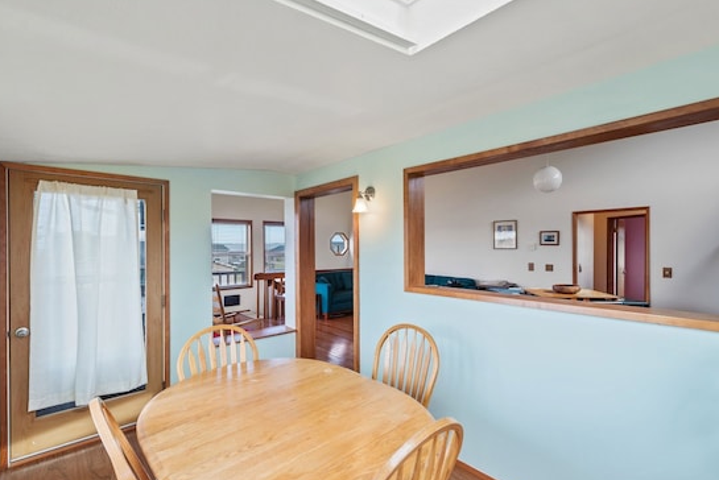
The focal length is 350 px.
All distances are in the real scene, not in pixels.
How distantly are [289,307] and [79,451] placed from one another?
2030 mm

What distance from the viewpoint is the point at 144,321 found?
2884mm

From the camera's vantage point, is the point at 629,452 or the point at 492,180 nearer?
the point at 629,452

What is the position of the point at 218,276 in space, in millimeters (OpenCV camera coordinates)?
(-2711, 707, 6716)

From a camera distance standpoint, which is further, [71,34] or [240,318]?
[240,318]

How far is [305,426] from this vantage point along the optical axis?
140 cm

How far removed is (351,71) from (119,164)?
7.31 ft

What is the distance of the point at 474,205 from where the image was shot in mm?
5934

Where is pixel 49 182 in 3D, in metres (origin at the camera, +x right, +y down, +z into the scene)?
(-2.21, -0.41, 2.51)

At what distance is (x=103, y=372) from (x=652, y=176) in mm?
5928

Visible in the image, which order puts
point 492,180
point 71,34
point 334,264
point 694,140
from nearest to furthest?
point 71,34 → point 694,140 → point 492,180 → point 334,264

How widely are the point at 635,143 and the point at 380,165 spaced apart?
3.50 m

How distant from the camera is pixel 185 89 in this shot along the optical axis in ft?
5.19

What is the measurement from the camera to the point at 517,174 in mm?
5336

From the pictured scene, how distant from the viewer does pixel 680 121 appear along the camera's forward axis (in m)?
1.57

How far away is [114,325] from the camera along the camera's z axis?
8.84ft

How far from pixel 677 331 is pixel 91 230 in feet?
11.8

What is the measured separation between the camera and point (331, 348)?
5.06 metres

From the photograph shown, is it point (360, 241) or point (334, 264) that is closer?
point (360, 241)

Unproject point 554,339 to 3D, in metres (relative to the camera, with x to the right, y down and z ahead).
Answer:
(1.07, 0.55, 1.88)

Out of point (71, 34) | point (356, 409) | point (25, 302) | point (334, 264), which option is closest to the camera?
point (71, 34)

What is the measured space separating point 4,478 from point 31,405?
0.42 metres

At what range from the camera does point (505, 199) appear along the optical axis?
5.50 meters
